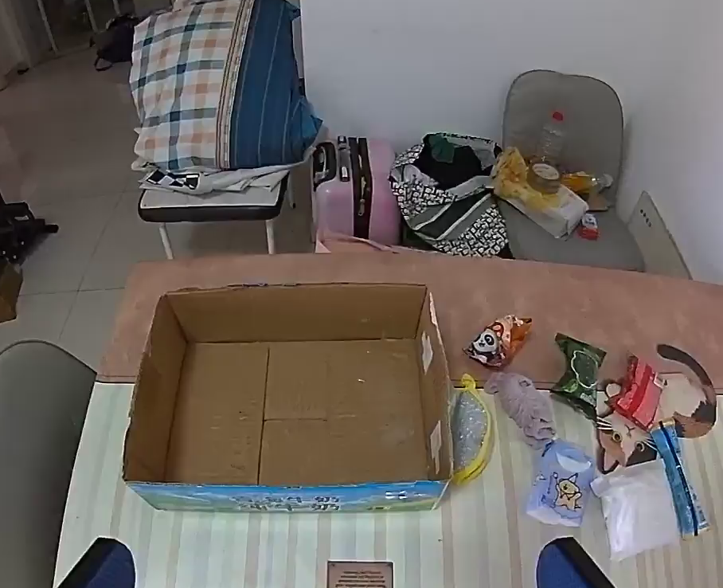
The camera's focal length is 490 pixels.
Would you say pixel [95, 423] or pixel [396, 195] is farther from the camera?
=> pixel [396, 195]
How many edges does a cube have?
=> Twelve edges
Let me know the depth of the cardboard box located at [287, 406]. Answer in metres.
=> around 0.598 meters
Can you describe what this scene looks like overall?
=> A table with a pale striped cover holds a big open cardboard container, with small packets and bags scattered to its right. Behind the table are chairs, one piled with bedding and another with a plastic bottle and other items, with a pink suitcase between them. The room has a white wall and a tiled floor.
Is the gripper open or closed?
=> The gripper is open, with its two tips far apart.
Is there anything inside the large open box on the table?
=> No, the large box is empty.
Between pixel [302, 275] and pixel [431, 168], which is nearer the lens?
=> pixel [302, 275]
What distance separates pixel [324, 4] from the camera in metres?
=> around 1.142 meters
